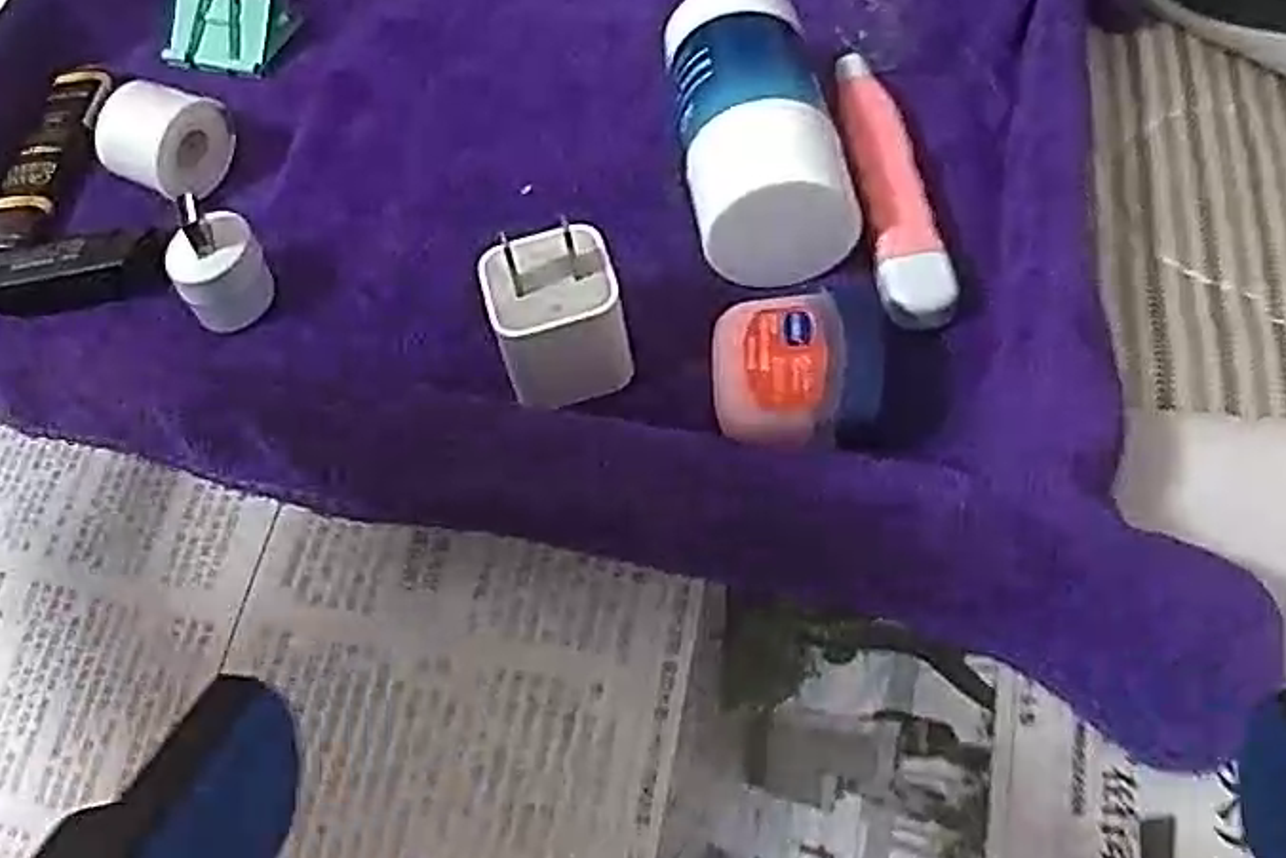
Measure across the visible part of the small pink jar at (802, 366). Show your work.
Physical span ≈ 3.5 cm
Edges: (711, 371), (884, 363)
Span in the image = √((884 - 711)² + (371 - 363)²) = 173 px
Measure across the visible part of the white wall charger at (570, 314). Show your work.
Physical span ≈ 2.7 cm
Edges: (493, 332), (623, 302)
Span in the image = √((623 - 493)² + (332 - 302)²) = 133 px
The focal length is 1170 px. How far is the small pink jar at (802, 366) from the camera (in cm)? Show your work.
Depth = focal length × physical span / span in the image = 1170 × 3.5 / 173 = 23.7 cm
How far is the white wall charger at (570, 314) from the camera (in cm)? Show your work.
Depth = focal length × physical span / span in the image = 1170 × 2.7 / 133 = 23.8 cm
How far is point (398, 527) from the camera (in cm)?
24.1
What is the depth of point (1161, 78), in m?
0.324
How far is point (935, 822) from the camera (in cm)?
20.3
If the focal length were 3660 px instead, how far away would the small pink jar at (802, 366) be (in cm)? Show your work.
Depth = focal length × physical span / span in the image = 3660 × 3.5 / 173 = 74.0 cm
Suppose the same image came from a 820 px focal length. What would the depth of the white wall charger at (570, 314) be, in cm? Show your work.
Depth = focal length × physical span / span in the image = 820 × 2.7 / 133 = 16.6 cm
